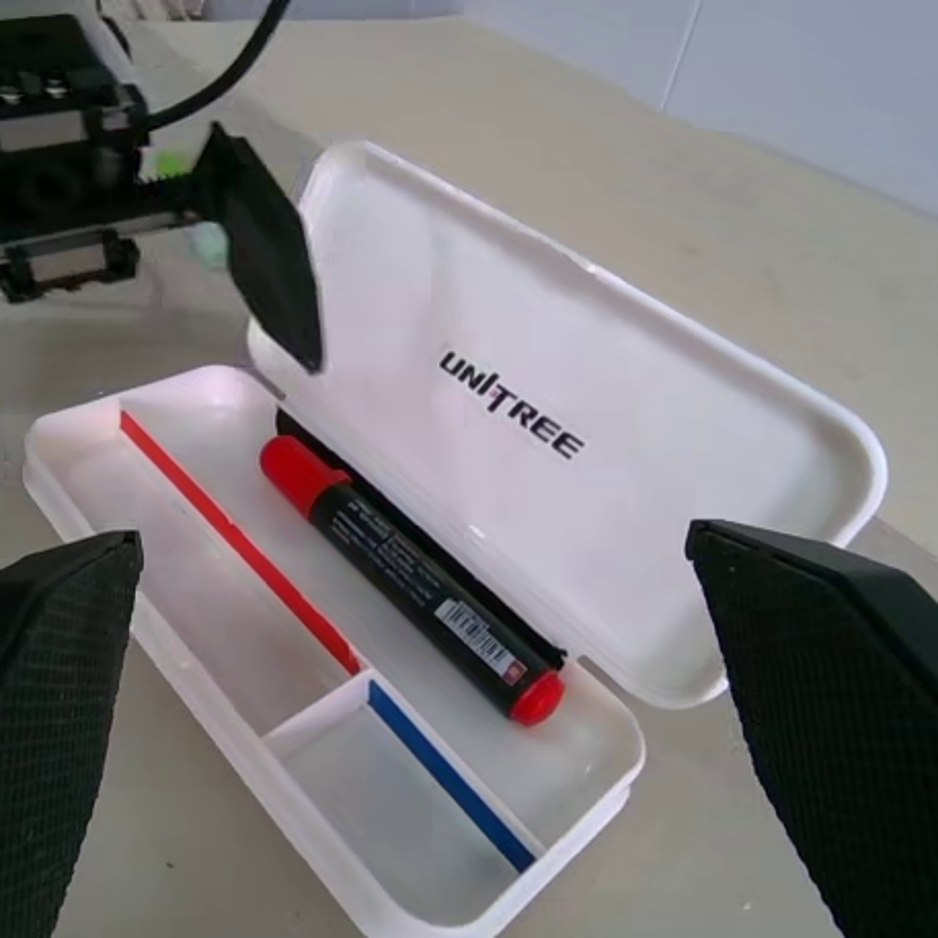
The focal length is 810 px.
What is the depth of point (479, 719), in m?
0.217
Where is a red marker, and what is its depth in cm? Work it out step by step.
Position in the image: (473, 637)
Opposite edges: (390, 599), (428, 559)
Apparent span = sqrt((428 - 390)^2 + (599 - 559)^2) = 55 px
Physical span ≈ 1.6 cm
Depth = focal length * physical span / apparent span = 810 * 1.6 / 55 = 23.6 cm
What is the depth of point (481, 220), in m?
0.222
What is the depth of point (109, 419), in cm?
26.8
